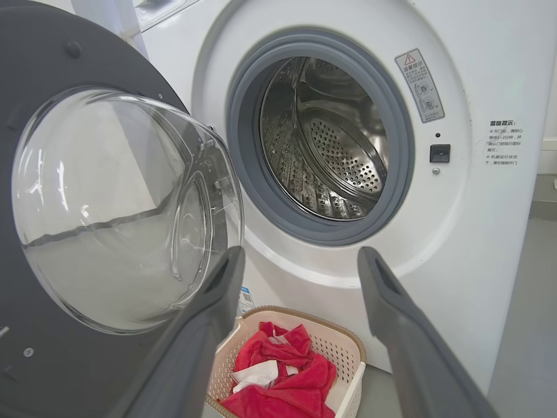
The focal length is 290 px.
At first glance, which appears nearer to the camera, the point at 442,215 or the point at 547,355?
the point at 442,215

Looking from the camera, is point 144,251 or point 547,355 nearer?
point 144,251

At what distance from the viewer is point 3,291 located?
20.2cm

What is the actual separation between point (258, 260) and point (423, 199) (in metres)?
0.353

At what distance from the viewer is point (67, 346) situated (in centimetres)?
24.2

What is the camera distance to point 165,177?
33.5cm

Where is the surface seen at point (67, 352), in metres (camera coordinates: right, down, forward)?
(-0.178, 0.120, 0.242)

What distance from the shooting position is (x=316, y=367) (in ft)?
1.719

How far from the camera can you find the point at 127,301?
0.965ft

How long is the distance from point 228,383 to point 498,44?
637 mm

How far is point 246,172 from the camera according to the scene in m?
0.517

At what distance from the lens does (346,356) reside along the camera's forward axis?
0.517m

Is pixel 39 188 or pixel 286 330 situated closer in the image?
pixel 39 188

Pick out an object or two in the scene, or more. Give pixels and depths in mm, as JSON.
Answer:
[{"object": "steel drum", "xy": [327, 144], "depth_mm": 729}]

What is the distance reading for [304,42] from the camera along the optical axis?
1.188ft

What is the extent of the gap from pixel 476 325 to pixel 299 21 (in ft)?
1.518

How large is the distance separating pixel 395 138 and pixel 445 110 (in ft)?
0.194

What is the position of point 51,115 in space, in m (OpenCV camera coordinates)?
(-0.188, -0.078, 0.239)
